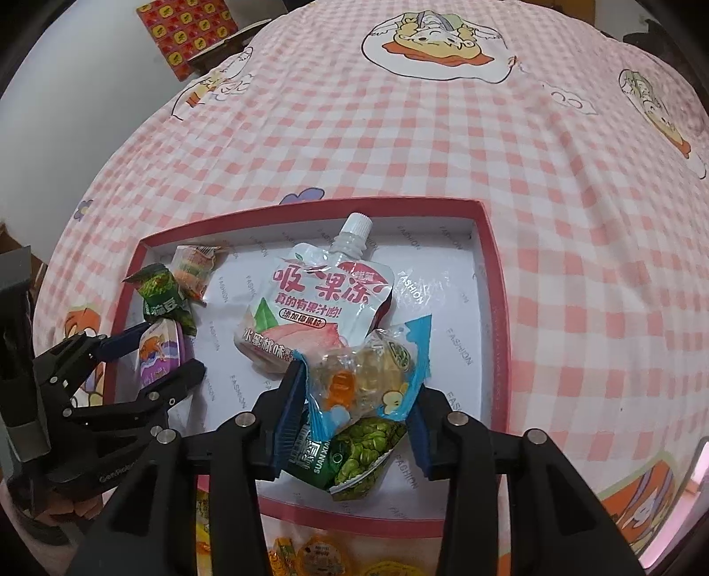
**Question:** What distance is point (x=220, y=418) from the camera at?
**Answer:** 15.0 cm

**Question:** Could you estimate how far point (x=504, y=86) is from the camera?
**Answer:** 24.1 cm

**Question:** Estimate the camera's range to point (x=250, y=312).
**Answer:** 13.5 cm

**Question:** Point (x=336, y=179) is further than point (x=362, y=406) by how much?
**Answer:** 11.1 cm

